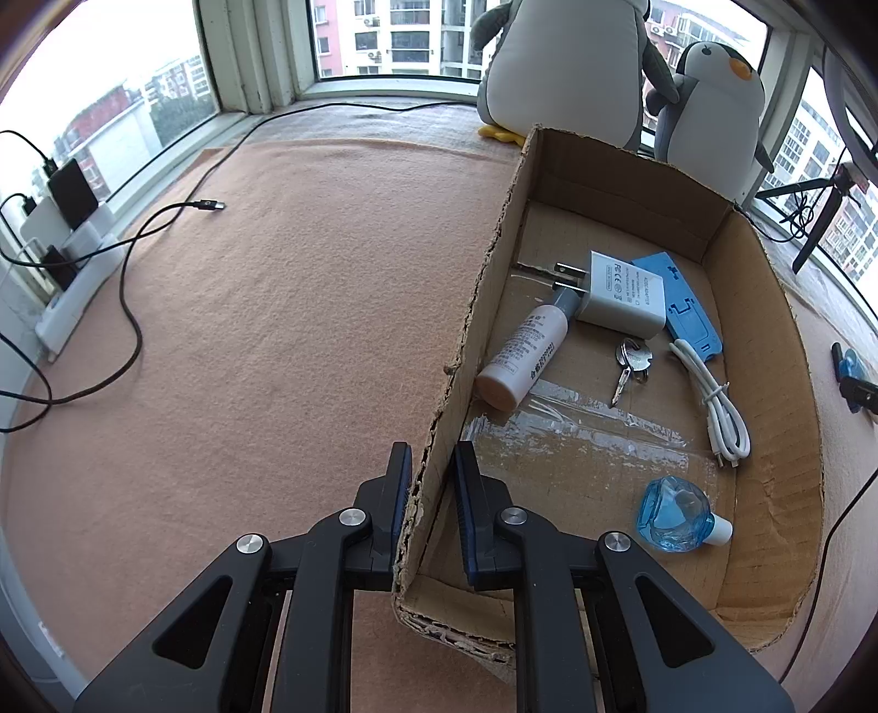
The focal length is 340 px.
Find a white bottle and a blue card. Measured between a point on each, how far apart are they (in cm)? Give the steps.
White bottle: pixel (523, 351), depth ≈ 13.2 cm
Blue card: pixel (688, 312), depth ≈ 16.3 cm
Difference in the image plane ≈ 12.4 cm
Depth difference = 16.3 - 13.2 = 3.1 cm
Straight-line distance = √(difference in the image plane² + depth difference²) = √(12.4² + 3.1²) = 12.8 cm
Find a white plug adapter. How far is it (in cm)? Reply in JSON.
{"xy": [623, 293], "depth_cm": 14.8}
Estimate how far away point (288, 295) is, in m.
0.18
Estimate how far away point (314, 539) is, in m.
0.07
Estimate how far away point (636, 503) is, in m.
0.12
